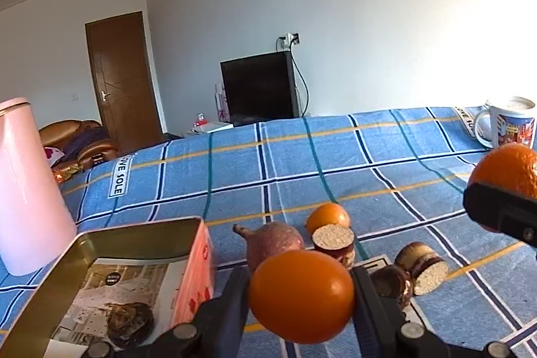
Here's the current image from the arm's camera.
At a constant speed, which of the large orange at pixel (511,166) or the mug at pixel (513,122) would the camera reach later if heading straight for it? the mug
Tapping the large orange at pixel (511,166) on its right side as the camera sees it: will that move the large orange at pixel (511,166) away from the small orange at pixel (300,296)? no
In standard image coordinates, is the x value of the mug greater than half the image width? yes
Does nudging the small orange at pixel (300,296) on its left side, as the camera sees it, move it farther or closer, relative to the mug? closer
